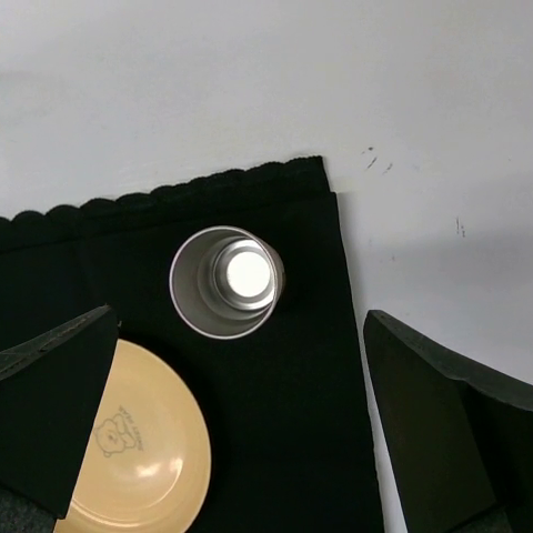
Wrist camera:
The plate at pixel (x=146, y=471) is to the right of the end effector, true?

no

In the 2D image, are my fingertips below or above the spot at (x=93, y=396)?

above

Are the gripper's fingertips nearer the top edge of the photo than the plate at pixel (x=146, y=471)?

yes

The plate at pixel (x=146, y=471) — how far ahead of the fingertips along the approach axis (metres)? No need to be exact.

0.03

